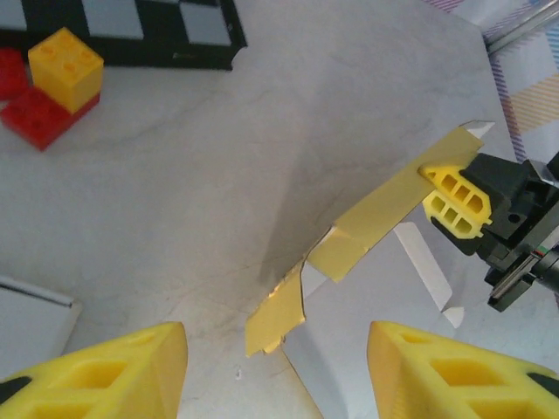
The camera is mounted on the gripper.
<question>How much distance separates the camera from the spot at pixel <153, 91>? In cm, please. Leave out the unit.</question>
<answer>31.7</answer>
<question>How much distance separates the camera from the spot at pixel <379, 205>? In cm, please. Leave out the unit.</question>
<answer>22.4</answer>
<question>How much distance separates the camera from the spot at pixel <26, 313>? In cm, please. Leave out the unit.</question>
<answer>20.7</answer>
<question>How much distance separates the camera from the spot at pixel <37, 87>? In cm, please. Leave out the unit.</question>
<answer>24.9</answer>
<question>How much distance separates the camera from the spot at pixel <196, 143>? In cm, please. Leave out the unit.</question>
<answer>32.5</answer>
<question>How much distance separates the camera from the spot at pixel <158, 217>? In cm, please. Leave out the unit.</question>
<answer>29.1</answer>
